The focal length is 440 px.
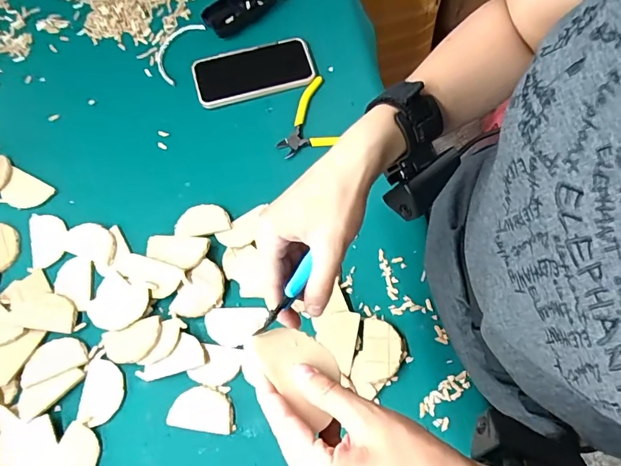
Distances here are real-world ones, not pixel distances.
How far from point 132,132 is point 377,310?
1.344ft

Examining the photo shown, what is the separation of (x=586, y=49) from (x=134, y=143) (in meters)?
0.564

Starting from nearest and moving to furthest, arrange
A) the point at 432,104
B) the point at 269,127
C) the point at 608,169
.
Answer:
the point at 608,169, the point at 432,104, the point at 269,127

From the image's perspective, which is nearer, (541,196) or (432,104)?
(541,196)

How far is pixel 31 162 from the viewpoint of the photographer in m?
0.606

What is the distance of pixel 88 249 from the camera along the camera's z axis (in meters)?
0.552

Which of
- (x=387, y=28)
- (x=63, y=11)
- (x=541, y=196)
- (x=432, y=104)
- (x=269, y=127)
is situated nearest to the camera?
(x=541, y=196)

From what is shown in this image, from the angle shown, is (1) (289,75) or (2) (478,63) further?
(1) (289,75)

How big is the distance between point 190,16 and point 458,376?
623 mm

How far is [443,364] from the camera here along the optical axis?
475mm

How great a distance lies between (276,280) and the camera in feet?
1.022

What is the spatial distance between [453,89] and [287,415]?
0.251 meters

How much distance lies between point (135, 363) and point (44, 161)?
304 millimetres

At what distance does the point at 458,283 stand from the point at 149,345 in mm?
340

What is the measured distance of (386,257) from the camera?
523 mm

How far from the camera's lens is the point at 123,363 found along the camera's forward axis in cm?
50.1

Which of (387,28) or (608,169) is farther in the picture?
(387,28)

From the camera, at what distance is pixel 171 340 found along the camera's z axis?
50.1cm

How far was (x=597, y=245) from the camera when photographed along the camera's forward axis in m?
0.181

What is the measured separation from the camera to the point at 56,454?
0.471 metres

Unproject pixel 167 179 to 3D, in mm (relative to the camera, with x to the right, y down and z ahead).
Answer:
(-185, -70, 590)

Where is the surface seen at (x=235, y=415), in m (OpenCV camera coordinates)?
(-0.080, 0.197, 0.479)

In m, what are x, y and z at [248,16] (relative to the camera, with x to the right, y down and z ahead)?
(-0.090, -0.318, 0.652)
